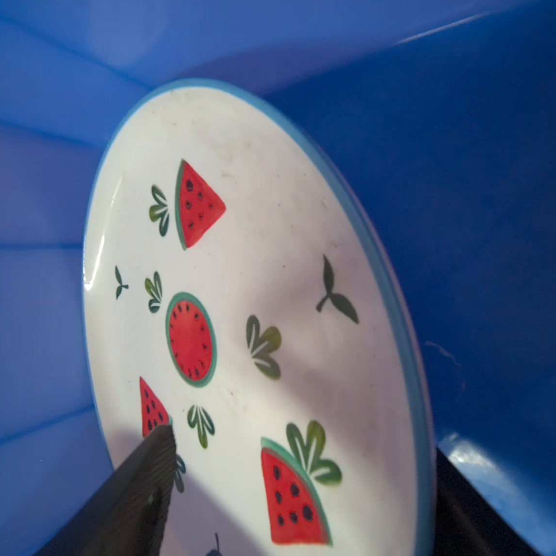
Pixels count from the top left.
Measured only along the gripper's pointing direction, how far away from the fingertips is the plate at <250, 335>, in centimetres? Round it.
4
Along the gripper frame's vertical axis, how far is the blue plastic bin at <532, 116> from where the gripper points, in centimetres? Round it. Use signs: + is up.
8
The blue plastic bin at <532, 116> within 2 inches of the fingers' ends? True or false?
false
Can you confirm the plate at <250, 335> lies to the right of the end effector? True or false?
false
